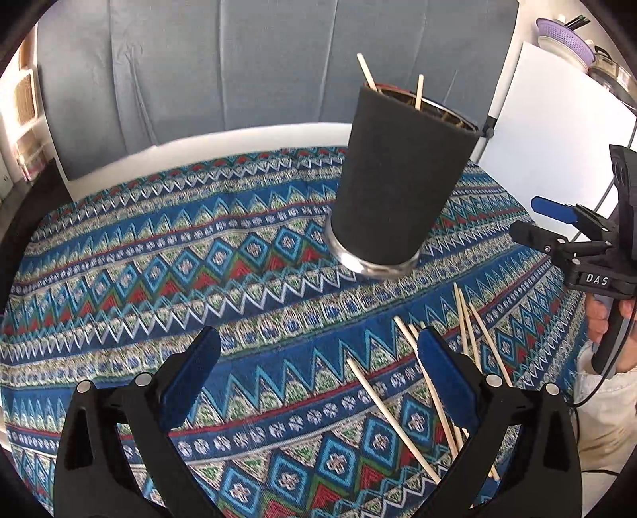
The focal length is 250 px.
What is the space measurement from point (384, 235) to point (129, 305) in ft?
0.818

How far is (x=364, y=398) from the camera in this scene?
167mm

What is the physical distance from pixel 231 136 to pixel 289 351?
0.422 meters

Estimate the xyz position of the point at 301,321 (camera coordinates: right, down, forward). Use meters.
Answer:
(-0.013, 0.052, 0.203)

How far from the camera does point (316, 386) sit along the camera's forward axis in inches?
6.70

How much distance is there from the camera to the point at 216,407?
0.147 meters

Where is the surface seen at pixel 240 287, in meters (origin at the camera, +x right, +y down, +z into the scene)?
(-0.070, 0.025, 0.214)

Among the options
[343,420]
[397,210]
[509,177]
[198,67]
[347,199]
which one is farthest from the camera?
[509,177]

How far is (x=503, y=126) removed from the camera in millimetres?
574

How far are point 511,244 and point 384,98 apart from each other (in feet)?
1.162

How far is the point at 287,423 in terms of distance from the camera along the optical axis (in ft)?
0.489

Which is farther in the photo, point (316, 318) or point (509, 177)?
point (509, 177)

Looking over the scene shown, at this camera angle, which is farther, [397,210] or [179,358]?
[397,210]

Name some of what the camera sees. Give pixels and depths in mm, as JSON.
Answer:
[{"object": "patterned cloth", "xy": [159, 255], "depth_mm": 223}, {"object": "black cup", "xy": [398, 175], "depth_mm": 166}]

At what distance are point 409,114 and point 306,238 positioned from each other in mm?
164

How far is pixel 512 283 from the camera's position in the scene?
268 millimetres

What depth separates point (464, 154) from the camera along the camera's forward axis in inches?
5.78

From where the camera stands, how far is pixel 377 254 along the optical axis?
0.231m
